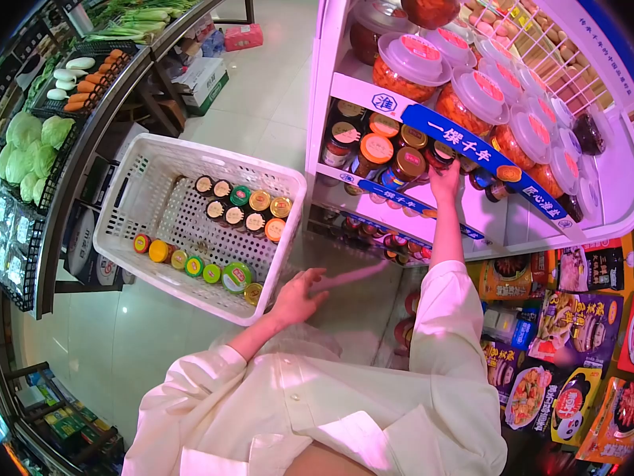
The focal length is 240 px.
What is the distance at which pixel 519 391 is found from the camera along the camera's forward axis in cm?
35.6

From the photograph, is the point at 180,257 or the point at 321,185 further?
the point at 321,185

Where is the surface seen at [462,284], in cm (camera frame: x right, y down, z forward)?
(23.6, 7.2, 33.8)

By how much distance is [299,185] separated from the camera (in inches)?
21.42

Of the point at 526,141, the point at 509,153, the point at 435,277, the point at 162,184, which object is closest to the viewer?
the point at 526,141

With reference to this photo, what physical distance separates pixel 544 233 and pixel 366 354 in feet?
3.592

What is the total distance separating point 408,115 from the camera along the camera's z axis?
0.288m

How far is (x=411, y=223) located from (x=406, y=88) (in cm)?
63.2

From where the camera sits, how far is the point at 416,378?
0.227 meters

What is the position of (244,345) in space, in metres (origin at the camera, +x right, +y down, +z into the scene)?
(-0.111, 0.163, 0.334)

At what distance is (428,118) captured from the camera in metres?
0.277

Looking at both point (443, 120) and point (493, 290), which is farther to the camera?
point (493, 290)

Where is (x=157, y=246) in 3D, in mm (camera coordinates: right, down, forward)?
(-523, 21, 675)

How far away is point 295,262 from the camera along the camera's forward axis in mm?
1301

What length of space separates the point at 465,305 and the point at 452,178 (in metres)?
0.264

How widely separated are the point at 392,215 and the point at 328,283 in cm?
55.8

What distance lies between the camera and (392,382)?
0.761ft

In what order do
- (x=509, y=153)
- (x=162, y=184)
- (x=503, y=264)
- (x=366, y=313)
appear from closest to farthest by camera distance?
(x=509, y=153)
(x=503, y=264)
(x=162, y=184)
(x=366, y=313)

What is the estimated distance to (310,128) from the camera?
39.9 centimetres

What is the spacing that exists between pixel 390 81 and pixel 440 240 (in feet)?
0.940

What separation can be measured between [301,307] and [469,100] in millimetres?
395

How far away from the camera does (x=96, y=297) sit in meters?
1.156
